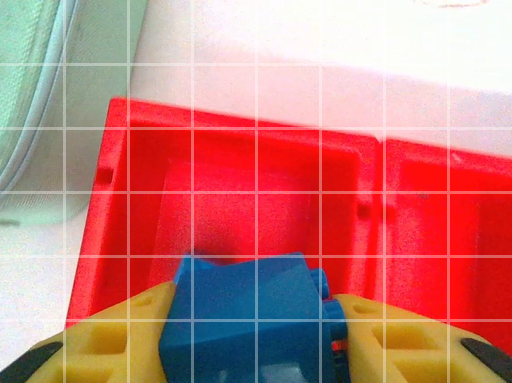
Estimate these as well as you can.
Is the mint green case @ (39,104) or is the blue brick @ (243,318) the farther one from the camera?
the mint green case

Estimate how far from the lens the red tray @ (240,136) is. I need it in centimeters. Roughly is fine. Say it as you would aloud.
fourteen centimetres

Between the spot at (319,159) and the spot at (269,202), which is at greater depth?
the spot at (269,202)

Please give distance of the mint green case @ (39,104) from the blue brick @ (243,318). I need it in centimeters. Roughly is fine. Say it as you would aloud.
twelve centimetres

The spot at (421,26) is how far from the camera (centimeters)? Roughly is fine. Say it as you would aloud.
twenty-three centimetres

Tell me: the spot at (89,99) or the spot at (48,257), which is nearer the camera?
the spot at (89,99)

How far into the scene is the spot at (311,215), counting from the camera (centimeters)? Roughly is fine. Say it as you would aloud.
twenty centimetres

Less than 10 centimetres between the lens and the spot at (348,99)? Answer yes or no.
no

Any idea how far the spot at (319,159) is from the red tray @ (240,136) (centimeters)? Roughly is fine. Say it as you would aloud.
four centimetres

